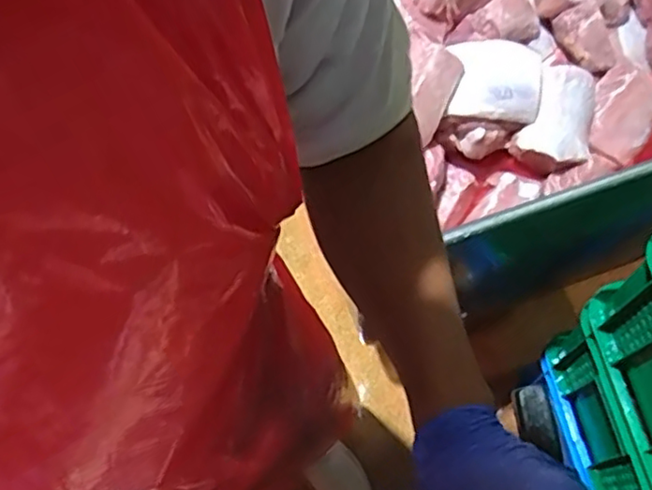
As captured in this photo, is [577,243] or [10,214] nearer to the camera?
[10,214]

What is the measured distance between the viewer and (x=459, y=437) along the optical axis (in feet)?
1.17

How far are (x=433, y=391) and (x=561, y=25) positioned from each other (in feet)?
2.67

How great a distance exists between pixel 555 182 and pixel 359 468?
0.75 metres

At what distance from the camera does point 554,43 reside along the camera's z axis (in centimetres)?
102.9

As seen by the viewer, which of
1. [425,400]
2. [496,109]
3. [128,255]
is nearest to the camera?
[128,255]

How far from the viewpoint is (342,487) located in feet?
4.35

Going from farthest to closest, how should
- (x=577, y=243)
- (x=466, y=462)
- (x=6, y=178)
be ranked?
(x=577, y=243) > (x=466, y=462) > (x=6, y=178)

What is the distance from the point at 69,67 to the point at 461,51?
850 millimetres

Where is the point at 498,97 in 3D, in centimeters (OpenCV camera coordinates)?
(24.9, -20.8, 92.4)

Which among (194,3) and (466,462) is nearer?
(194,3)

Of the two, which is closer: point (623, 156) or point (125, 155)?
point (125, 155)

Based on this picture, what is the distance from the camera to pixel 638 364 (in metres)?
0.88

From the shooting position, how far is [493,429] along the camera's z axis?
0.36 metres

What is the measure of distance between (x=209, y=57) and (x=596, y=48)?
96.3cm

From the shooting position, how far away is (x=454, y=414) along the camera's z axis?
36.7cm

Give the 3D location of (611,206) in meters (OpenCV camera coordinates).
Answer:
(0.480, -0.063, 1.056)

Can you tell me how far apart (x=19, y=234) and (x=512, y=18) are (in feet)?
3.10

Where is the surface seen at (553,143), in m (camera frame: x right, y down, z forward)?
(0.328, -0.144, 0.919)

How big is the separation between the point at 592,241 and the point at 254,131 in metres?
1.14

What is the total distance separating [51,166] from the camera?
17.7 centimetres

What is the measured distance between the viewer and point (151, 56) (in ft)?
0.58

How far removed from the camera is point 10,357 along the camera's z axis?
0.693 feet
